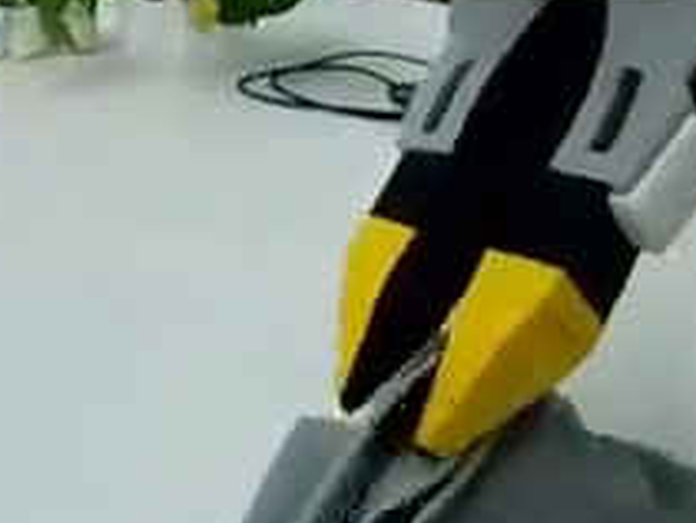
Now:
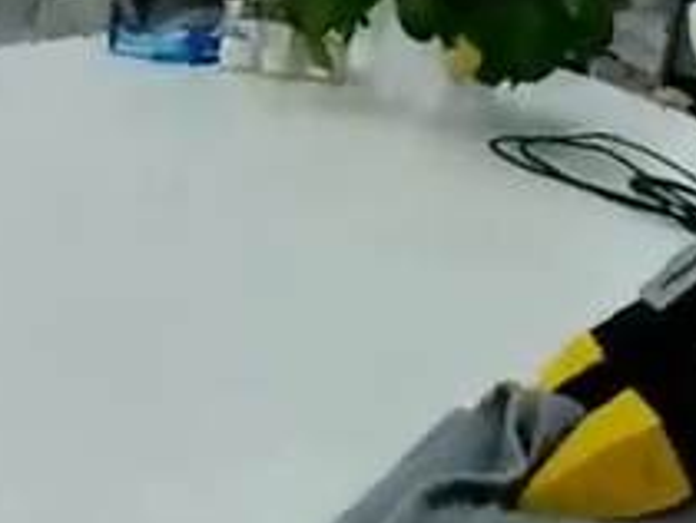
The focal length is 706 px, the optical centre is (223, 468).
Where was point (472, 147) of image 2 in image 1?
[225, 93]
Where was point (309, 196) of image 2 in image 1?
[45, 181]
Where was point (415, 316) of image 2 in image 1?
[135, 280]
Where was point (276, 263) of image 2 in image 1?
[7, 258]
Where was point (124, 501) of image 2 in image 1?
out of view
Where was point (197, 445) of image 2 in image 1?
out of view
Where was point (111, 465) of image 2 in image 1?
out of view
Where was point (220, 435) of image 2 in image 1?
out of view
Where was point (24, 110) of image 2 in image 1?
out of view
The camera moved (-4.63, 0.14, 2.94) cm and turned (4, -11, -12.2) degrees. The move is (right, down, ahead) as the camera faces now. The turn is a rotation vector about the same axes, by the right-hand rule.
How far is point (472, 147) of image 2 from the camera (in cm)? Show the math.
Match in image 1: (225, 93)
Lens distortion: too large to triangulate
Estimated depth ≈ 55.0 cm
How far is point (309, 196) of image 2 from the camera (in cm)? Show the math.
Match in image 1: (45, 181)
Lens distortion: too large to triangulate
Estimated depth ≈ 39.6 cm
